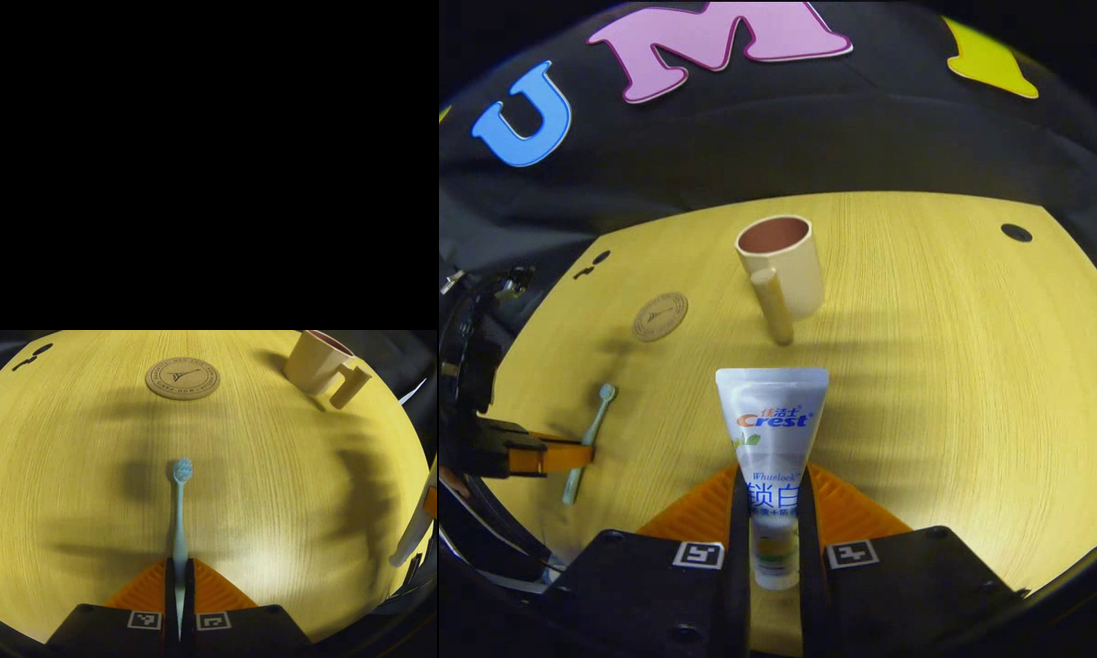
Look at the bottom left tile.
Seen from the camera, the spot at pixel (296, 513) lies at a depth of 17cm.
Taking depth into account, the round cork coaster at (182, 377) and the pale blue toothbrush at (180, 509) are 17cm apart.
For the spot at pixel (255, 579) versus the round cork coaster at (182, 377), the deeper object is the round cork coaster at (182, 377).
